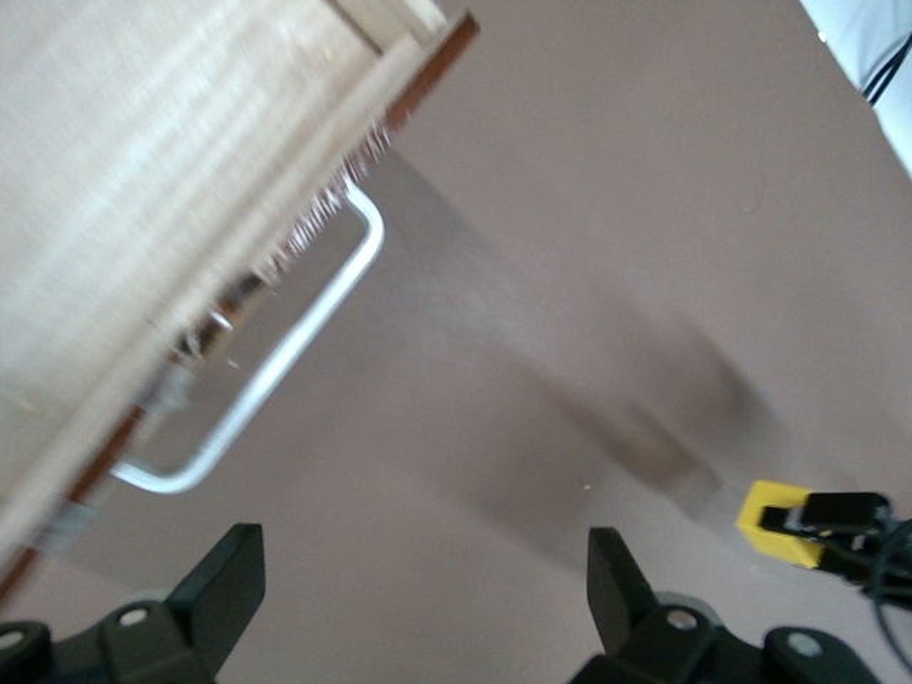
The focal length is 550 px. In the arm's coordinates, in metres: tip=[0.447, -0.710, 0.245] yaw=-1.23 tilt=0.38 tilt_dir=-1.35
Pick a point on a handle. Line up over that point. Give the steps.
Handle: pixel (137, 473)
Spot straight below the gripper: (318, 396)
Gap right in the picture: about -0.118 m
Gap up in the picture: about -0.041 m
Picture right, in the arm's axes = (cos(yaw), sin(yaw)) = (cos(-1.23), sin(-1.23)) = (0.334, -0.942)
Picture up, in the arm's axes = (-sin(yaw), cos(yaw)) = (0.942, 0.334)
Move = gap right * picture right + gap up * picture up = -0.118 * (0.334, -0.942) + (-0.041) * (0.942, 0.334) = (-0.078, 0.097) m
Target = tip + move = (0.447, -0.710) + (-0.078, 0.097) = (0.369, -0.613) m
Distance to move = sqrt((-0.078)^2 + 0.097^2) = 0.124 m
Already lined up (within 0.02 m)? 0.124 >= 0.02, so no
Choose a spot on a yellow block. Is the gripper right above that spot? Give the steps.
Yellow block: pixel (777, 495)
Spot straight below the gripper: (318, 396)
Gap right in the picture: about 0.358 m
Gap up in the picture: about -0.105 m
Picture right, in the arm's axes = (cos(yaw), sin(yaw)) = (cos(-1.23), sin(-1.23)) = (0.334, -0.942)
Picture up, in the arm's axes = (-sin(yaw), cos(yaw)) = (0.942, 0.334)
Move = gap right * picture right + gap up * picture up = 0.358 * (0.334, -0.942) + (-0.105) * (0.942, 0.334) = (0.021, -0.372) m
Target = tip + move = (0.447, -0.710) + (0.021, -0.372) = (0.468, -1.082) m
Distance to move = sqrt(0.021^2 + (-0.372)^2) = 0.373 m
Lined up (within 0.02 m)? 0.373 >= 0.02, so no
